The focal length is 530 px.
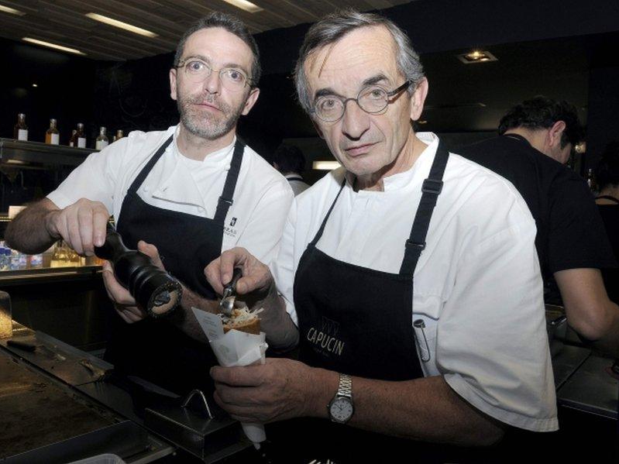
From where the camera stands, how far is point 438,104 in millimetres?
6589

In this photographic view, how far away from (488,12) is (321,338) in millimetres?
3619

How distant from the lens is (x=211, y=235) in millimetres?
1929

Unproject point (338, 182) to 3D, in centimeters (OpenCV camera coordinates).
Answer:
(9, -16, 169)

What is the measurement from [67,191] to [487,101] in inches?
211

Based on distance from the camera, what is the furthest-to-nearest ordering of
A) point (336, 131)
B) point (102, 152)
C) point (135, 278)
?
1. point (102, 152)
2. point (336, 131)
3. point (135, 278)

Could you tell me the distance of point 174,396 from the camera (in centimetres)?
143

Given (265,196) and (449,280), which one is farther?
(265,196)

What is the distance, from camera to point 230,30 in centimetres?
197

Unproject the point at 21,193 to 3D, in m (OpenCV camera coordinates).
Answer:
(-2.28, -0.31, 4.16)

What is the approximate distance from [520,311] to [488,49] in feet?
12.0

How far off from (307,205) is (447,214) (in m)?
0.52

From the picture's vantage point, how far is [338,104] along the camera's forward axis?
4.53 ft

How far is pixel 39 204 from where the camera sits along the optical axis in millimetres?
1999

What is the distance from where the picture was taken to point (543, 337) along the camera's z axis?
1196mm

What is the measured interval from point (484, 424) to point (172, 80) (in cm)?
164

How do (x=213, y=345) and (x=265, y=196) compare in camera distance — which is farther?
(x=265, y=196)

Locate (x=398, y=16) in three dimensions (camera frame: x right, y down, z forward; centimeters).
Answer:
(76, -184, 461)

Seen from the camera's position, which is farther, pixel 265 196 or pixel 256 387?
pixel 265 196

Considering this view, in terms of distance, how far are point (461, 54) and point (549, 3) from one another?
2.51ft

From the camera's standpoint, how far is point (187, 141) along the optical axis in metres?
2.07

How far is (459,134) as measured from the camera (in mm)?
8697

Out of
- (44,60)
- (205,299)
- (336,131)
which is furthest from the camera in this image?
(44,60)
